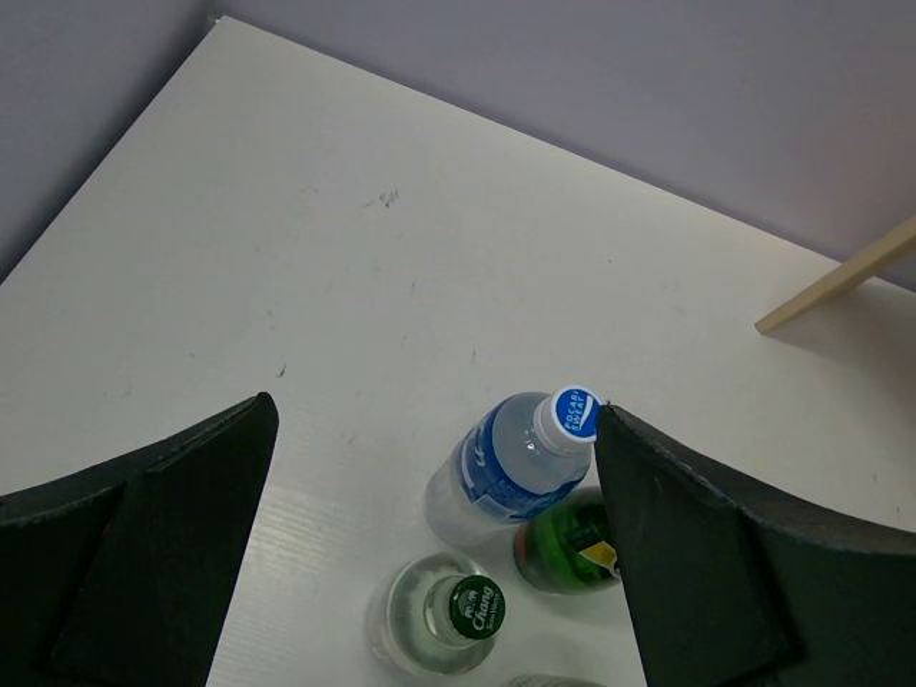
1. Is the blue-capped bottle seen at <523, 457> located on the left relative to the gripper in this image? Reply YES or NO.
NO
2. What left-right shift would put the TCP in line with the green bottle seen at <564, 551>? Round it. Say it as you would aloud.
three inches right
3. How far is the blue-capped bottle seen at <523, 457> in front of your fingers, counting only the direction they point? Round it. Say it as you would aloud.
two inches
4. Moving forward 0.7 inches along where it's aimed, does the hand stay short of the green bottle seen at <564, 551>? Reply YES or NO.
YES
